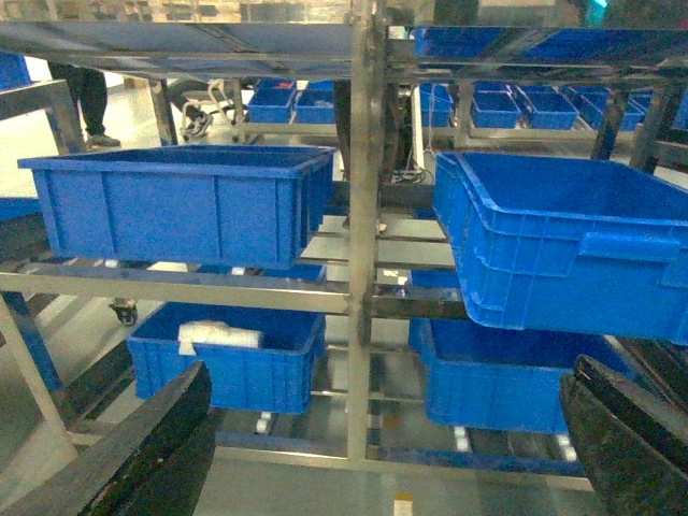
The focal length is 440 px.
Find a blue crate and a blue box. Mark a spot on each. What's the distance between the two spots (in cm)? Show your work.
Blue crate: pixel (266, 378), depth ≈ 96.5 cm
Blue box: pixel (582, 253), depth ≈ 50.3 cm
Offset across the image ≈ 52.8 cm
Depth offset = 96.5 - 50.3 = 46.2 cm
Total distance = √(offset across the image² + depth offset²) = √(52.8² + 46.2²) = 70.2 cm
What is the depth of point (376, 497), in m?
1.11
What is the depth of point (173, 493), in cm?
8.3
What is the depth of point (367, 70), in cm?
55.1
